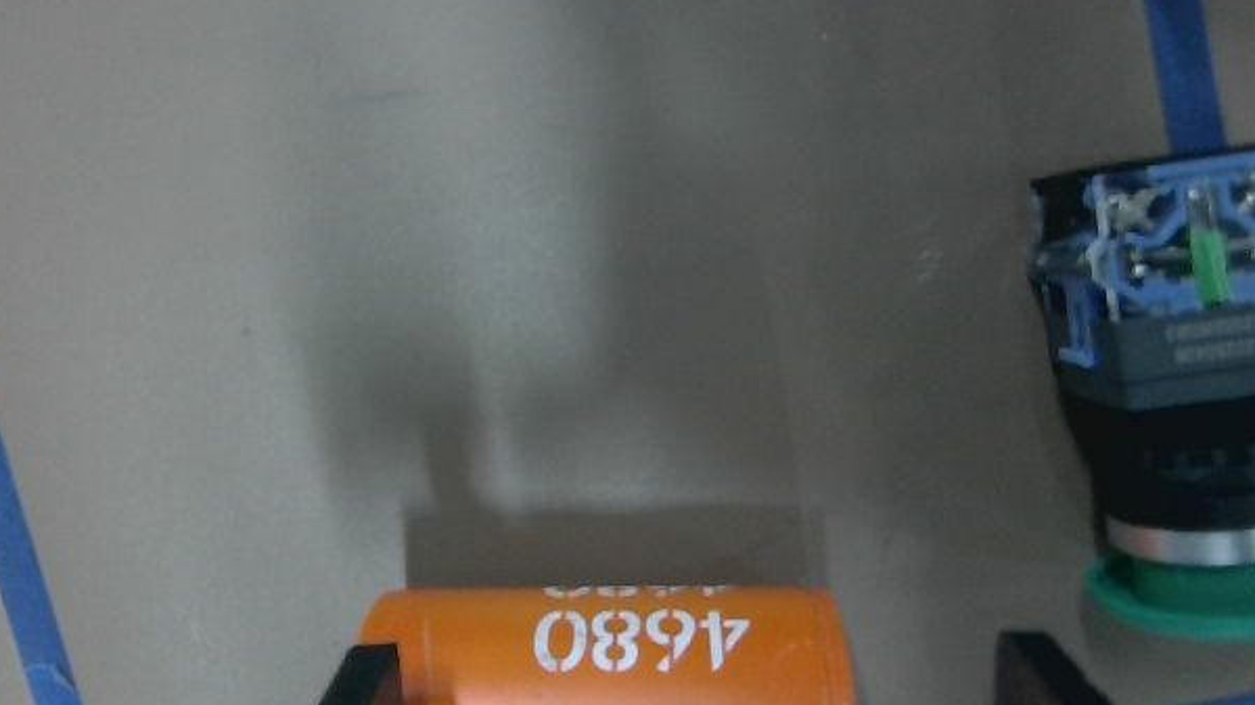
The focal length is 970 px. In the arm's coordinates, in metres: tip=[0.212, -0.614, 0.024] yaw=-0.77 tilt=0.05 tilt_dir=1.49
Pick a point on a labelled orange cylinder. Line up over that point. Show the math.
Labelled orange cylinder: pixel (611, 699)
Where the gripper would land: (689, 661)
Offset right in the image ≈ -0.012 m
Offset up in the image ≈ -0.002 m
Image right, in the arm's axes = (cos(yaw), sin(yaw)) = (cos(-0.77), sin(-0.77)) = (0.718, -0.696)
Image up, in the arm's axes = (-sin(yaw), cos(yaw)) = (0.696, 0.718)
Move = offset right * image right + offset up * image up = -0.012 * (0.718, -0.696) + (-0.002) * (0.696, 0.718) = (-0.010, 0.007) m
Target = tip + move = (0.212, -0.614) + (-0.010, 0.007) = (0.202, -0.607) m
Distance to move = sqrt((-0.010)^2 + 0.007^2) = 0.012 m
Lined up to begin with (within 0.02 m)? 0.012 < 0.02, so yes
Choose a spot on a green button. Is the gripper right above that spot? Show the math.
Green button: pixel (1182, 413)
Where the gripper would land: (689, 661)
Offset right in the image ≈ 0.081 m
Offset up in the image ≈ 0.039 m
Image right, in the arm's axes = (cos(yaw), sin(yaw)) = (cos(-0.77), sin(-0.77)) = (0.718, -0.696)
Image up, in the arm's axes = (-sin(yaw), cos(yaw)) = (0.696, 0.718)
Move = offset right * image right + offset up * image up = 0.081 * (0.718, -0.696) + 0.039 * (0.696, 0.718) = (0.085, -0.028) m
Target = tip + move = (0.212, -0.614) + (0.085, -0.028) = (0.297, -0.642) m
Distance to move = sqrt(0.085^2 + (-0.028)^2) = 0.089 m
Lined up (within 0.02 m)? 0.089 >= 0.02, so no
